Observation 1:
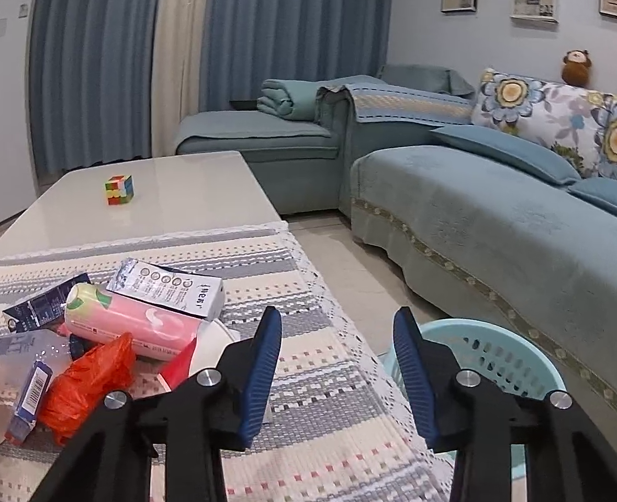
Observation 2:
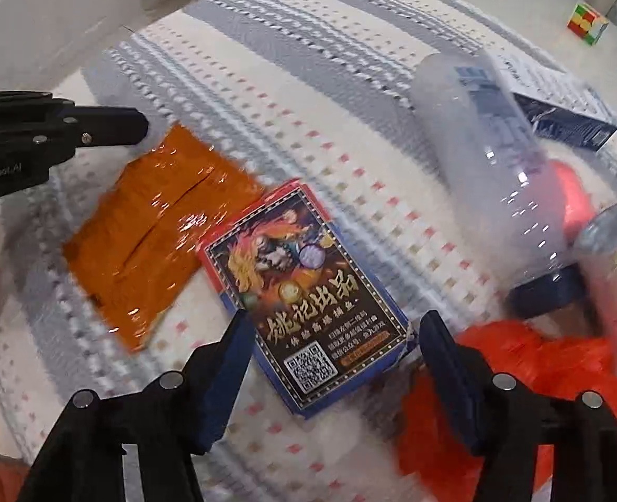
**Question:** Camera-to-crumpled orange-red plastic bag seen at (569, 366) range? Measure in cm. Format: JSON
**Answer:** {"estimate_cm": 8.4}

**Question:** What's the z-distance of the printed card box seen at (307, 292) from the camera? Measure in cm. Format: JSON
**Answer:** {"estimate_cm": 12.9}

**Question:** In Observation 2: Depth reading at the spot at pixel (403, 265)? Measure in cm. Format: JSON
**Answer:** {"estimate_cm": 15.7}

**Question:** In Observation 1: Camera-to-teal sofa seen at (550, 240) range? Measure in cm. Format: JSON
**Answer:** {"estimate_cm": 55.9}

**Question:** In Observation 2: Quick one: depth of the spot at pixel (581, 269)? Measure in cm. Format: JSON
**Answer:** {"estimate_cm": 10.6}

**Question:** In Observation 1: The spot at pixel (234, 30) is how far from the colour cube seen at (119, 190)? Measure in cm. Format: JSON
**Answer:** {"estimate_cm": 182.7}

